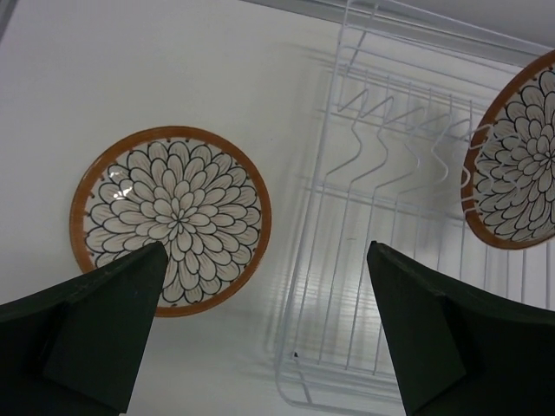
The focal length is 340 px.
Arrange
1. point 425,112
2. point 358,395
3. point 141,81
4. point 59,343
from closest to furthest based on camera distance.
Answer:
point 59,343 → point 358,395 → point 141,81 → point 425,112

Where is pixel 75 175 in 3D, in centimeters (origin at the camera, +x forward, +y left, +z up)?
(38.6, 23.5, 3.8)

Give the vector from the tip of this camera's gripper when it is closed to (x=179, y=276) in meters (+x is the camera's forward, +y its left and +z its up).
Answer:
(0.217, 0.103, -0.055)

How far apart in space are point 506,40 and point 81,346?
2.225ft

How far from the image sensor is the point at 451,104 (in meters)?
0.475

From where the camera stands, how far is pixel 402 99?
0.471 metres

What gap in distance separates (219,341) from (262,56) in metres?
0.364

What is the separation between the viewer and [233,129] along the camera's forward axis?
426mm

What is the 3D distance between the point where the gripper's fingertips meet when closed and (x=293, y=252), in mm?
254

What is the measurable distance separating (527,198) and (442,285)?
37.8 centimetres

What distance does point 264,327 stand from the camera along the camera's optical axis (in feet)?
1.229

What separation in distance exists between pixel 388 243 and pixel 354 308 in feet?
0.296

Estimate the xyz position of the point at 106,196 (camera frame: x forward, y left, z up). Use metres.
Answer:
(0.367, 0.190, 0.013)

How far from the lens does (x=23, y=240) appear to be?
36.2 centimetres

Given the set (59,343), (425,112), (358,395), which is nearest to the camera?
(59,343)

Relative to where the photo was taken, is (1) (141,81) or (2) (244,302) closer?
(2) (244,302)

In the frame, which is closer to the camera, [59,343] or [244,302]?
[59,343]

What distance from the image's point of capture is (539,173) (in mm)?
380

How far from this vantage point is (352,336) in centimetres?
38.3

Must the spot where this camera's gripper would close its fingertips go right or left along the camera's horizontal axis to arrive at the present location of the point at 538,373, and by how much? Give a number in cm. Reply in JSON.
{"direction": "right", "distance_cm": 5.0}

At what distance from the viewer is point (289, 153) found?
428mm

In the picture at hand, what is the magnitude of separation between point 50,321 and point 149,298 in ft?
0.186

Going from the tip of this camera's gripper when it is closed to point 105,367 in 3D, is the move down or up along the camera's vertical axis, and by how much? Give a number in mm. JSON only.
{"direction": "down", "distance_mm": 28}

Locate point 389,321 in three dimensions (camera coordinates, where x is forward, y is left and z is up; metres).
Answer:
(0.123, -0.040, -0.041)

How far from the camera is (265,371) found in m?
0.364

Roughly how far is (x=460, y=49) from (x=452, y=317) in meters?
0.556

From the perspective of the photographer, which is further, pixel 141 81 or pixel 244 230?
pixel 141 81
